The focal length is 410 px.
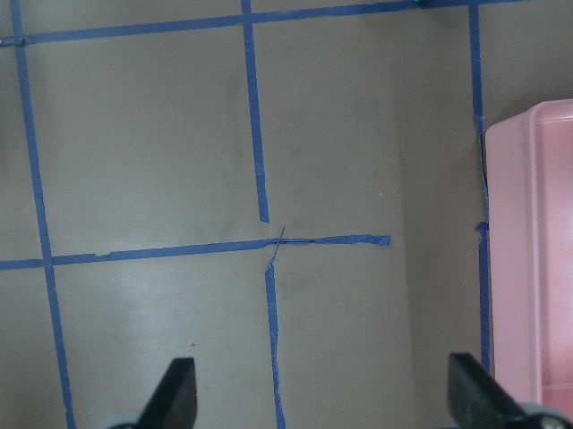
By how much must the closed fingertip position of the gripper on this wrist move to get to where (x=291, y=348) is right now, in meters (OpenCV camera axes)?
(-0.011, 0.095, 0.312)

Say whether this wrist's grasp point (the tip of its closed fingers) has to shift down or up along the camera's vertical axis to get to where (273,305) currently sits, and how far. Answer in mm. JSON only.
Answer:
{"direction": "down", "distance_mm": 45}

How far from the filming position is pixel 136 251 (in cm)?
46.0

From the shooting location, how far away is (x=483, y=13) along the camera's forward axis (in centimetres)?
43.1

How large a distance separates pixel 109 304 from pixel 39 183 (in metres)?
0.153

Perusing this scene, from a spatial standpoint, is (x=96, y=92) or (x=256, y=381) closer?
(x=96, y=92)

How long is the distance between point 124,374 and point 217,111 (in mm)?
318

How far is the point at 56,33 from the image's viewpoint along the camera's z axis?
43.4 centimetres

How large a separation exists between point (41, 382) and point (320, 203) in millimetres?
385

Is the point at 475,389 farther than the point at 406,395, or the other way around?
the point at 406,395

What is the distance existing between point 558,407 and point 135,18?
62.6cm

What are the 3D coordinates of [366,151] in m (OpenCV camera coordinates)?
(0.081, -0.065, 0.447)

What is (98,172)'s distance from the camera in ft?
1.477

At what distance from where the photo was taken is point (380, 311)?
1.528ft

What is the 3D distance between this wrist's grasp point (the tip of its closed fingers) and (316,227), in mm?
300

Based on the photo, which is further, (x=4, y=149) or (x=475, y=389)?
(x=4, y=149)

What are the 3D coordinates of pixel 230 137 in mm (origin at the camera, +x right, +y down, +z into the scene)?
(-66, -81, 446)

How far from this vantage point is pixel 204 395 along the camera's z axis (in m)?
0.478

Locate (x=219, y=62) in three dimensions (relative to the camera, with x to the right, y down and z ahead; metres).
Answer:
(-0.076, -0.159, 0.437)

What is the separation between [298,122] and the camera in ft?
1.456

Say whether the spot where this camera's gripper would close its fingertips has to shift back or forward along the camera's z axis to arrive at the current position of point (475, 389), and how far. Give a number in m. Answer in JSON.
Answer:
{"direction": "back", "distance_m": 0.036}

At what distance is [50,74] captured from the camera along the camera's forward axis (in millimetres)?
439

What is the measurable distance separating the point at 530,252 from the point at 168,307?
14.63 inches

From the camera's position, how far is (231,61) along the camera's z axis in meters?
0.437

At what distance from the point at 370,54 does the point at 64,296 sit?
430 millimetres
